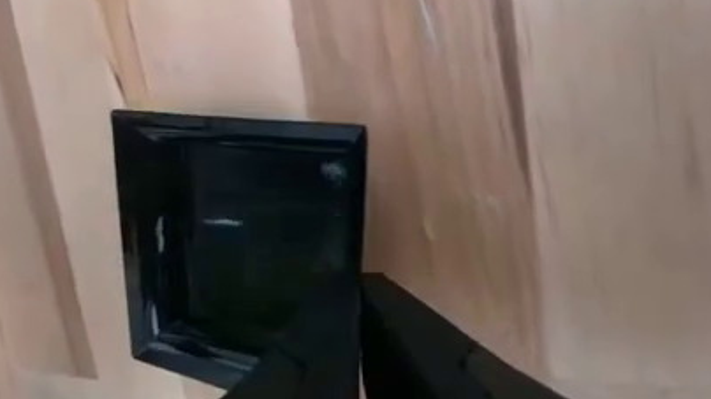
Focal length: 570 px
[INFO] distance from camera to the square plate at pixel <238, 239>: 0.13m.
[INFO] distance from camera to the surface at <197, 222>: 0.13m.
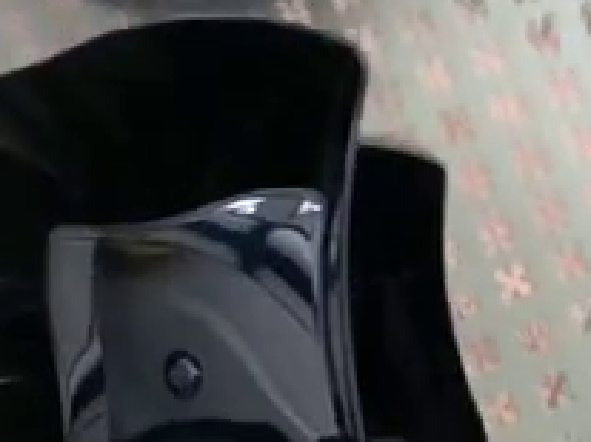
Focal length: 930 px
[INFO] distance from camera to the wavy square plate at pixel <78, 343>: 0.14m.
[INFO] distance from camera to the surface at <441, 98>: 0.19m.
